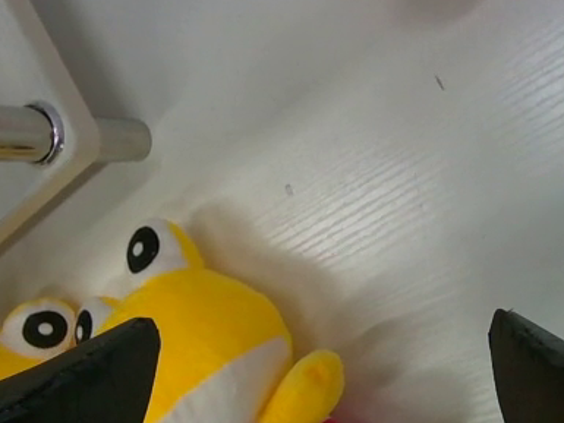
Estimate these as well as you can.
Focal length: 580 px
the spot at (x=3, y=311) or the spot at (x=416, y=294) nearer camera: spot at (x=416, y=294)
range to the spot at (x=59, y=16) (m): 0.362
depth reading for the spot at (x=479, y=360) (m): 0.262
